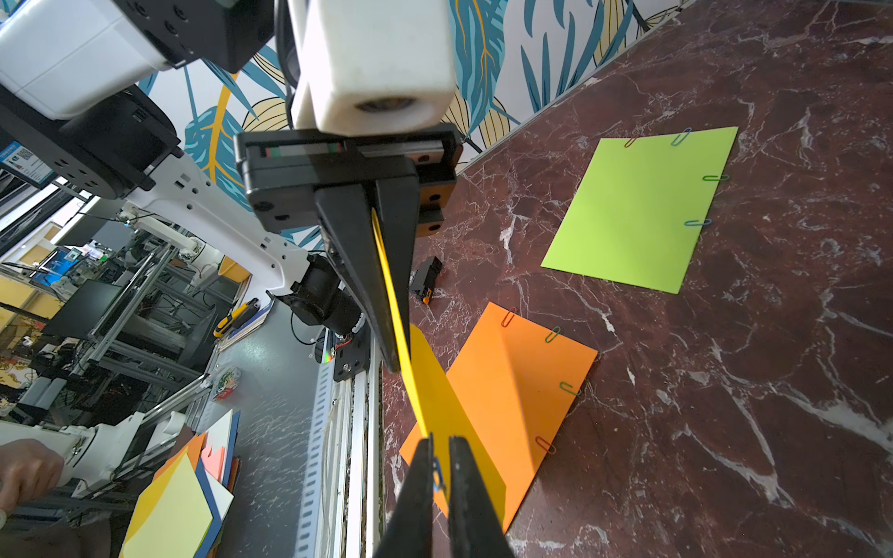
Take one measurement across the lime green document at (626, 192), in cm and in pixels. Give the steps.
True size ≈ 15.4 cm
Edge pixels: (583, 176), (703, 220)
Size in pixels = √((703 − 583)² + (220 − 176)²) = 128 px
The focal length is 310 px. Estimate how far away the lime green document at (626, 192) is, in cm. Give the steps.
Depth = focal length × true size / size in pixels = 310 × 15.4 / 128 = 37.3 cm
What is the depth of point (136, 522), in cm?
56.5
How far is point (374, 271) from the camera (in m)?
0.134
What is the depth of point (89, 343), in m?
1.650
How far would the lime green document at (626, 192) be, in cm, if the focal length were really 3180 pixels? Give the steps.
Depth = focal length × true size / size in pixels = 3180 × 15.4 / 128 = 382.6 cm
